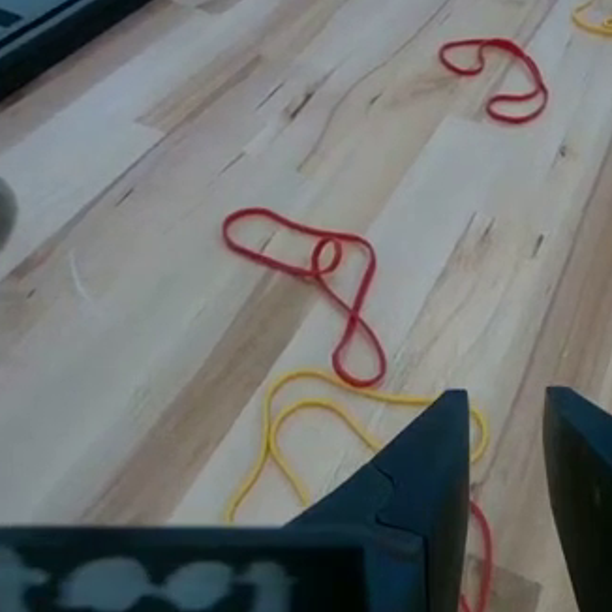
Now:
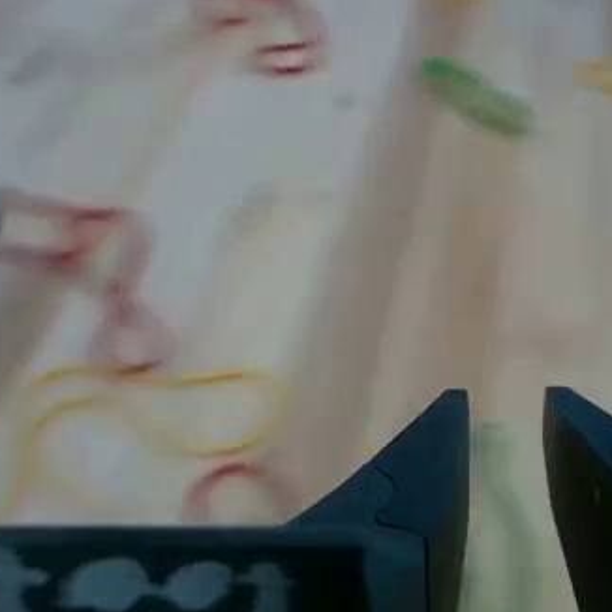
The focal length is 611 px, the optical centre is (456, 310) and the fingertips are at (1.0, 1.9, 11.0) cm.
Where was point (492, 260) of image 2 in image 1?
out of view
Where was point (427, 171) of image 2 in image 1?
out of view
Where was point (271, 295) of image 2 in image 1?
[483, 331]
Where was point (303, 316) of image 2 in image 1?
[511, 355]
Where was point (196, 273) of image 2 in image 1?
[417, 300]
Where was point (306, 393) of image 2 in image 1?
[510, 431]
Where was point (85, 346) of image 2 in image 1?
[324, 354]
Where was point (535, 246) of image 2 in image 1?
out of view
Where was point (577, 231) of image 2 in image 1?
out of view
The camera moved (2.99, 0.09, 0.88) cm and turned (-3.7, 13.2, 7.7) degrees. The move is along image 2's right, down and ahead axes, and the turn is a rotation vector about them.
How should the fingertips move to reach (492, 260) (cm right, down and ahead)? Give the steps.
Match in image 1: out of view, so can't triangulate
Depth ≈ 29.8 cm
Right of the camera = (x - centre x) × depth / focal length = (492 - 456) × 29.8 / 611 = 1.8 cm
Down from the camera = (y - centre y) × depth / focal length = (260 - 310) × 29.8 / 611 = -2.4 cm
From the fingertips = (right, down, depth) - fingertips = (1.8, -2.4, 29.8) - (1.0, 1.9, 11.0) = (0.8, -4.3, 18.8) cm
Between the fingers? no
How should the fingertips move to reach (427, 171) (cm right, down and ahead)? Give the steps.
Match in image 1: out of view, so can't triangulate
Depth ≈ 32.3 cm
Right of the camera = (x - centre x) × depth / focal length = (427 - 456) × 32.3 / 611 = -1.5 cm
Down from the camera = (y - centre y) × depth / focal length = (171 - 310) × 32.3 / 611 = -7.3 cm
From the fingertips = (right, down, depth) - fingertips = (-1.5, -7.3, 32.3) - (1.0, 1.9, 11.0) = (-2.5, -9.2, 21.3) cm
Between the fingers? no
